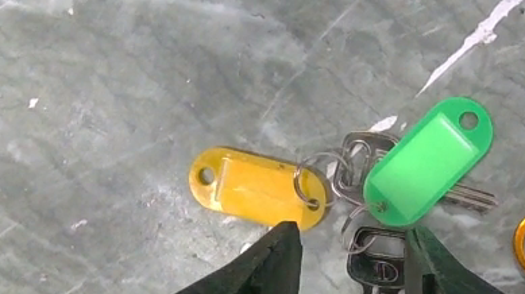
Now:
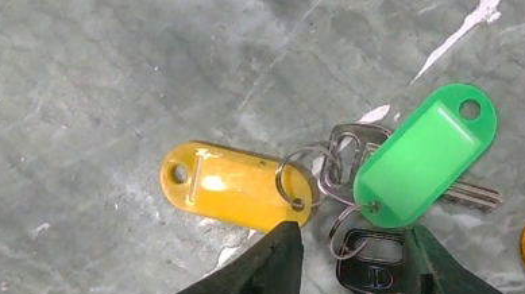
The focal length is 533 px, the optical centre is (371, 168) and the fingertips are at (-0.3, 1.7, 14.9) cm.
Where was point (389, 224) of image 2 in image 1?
[395, 223]
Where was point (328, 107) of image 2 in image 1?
[342, 117]
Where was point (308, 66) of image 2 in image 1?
[324, 81]
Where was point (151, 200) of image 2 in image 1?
[180, 199]
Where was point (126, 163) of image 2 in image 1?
[158, 166]
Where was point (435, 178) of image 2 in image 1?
[437, 181]
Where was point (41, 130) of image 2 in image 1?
[82, 135]
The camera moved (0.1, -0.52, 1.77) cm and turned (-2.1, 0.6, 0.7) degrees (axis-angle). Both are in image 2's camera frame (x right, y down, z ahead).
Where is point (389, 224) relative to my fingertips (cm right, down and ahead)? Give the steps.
Same point in image 1: (395, 223)
Lens distortion: small
Without the rotation = (395, 223) rotated by (2.1, -0.6, -0.7) degrees = (390, 203)
Disparity in y = 203 - 224 = -21 px
Pixels from centre = 203 - 168 = 35 px
Depth = (focal length · move down - pixels from centre · move ahead) / disparity = (533 · (-0.52) - 35 · 1.77) / (-21) = (-277.16 - 61.95) / (-21) = -339.11 / (-21) = 16.1 cm
Right of the camera = (x - centre x) · depth / focal length = (389 - 371) · 16.1 / 533 = 0.5 cm
Down from the camera = (y - centre y) · depth / focal length = (224 - 168) · 16.1 / 533 = 1.7 cm
Offset = (right, down, depth) - fingertips = (0.5, 1.7, 16.1) - (-0.3, 1.7, 14.9) = (0.8, 0.0, 1.2) cm
Between the fingers? maybe
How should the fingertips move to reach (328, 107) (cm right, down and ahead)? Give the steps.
Same point in image 1: (342, 117)
Lens distortion: small
Without the rotation = (342, 117) rotated by (2.1, -0.6, -0.7) degrees = (336, 98)
Disparity in y = 98 - 107 = -9 px, too small to triangulate
Depth by eye ≈ 15.9 cm
Right of the camera = (x - centre x) · depth / focal length = (328 - 371) · 15.9 / 533 = -1.3 cm
Down from the camera = (y - centre y) · depth / focal length = (107 - 168) · 15.9 / 533 = -1.8 cm
Offset = (right, down, depth) - fingertips = (-1.3, -1.8, 15.9) - (-0.3, 1.7, 14.9) = (-1.0, -3.5, 1.0) cm
Between the fingers? no
